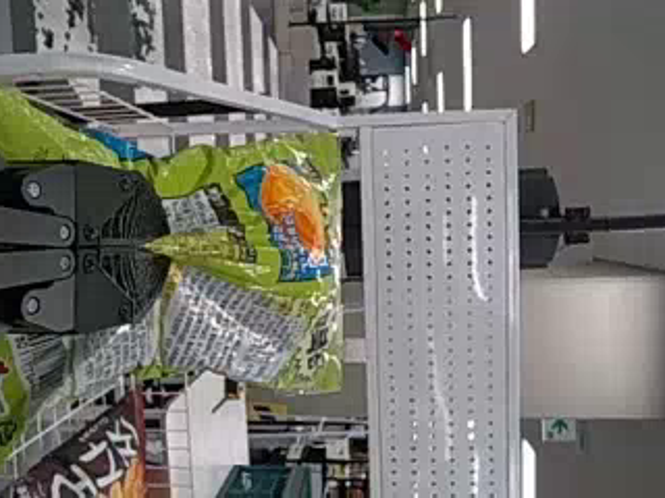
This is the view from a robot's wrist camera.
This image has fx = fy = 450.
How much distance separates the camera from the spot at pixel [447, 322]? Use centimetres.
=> It's roughly 58.8 cm from the lens.
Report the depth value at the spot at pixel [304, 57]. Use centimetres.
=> 753.6 cm from the camera.
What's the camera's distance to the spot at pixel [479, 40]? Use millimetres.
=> Roughly 5375 mm from the viewpoint.
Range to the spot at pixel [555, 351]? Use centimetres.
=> Close to 218.2 cm.
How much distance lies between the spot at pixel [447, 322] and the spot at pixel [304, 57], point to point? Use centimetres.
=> About 773.3 cm apart.
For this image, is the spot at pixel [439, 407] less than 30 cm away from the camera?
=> No.
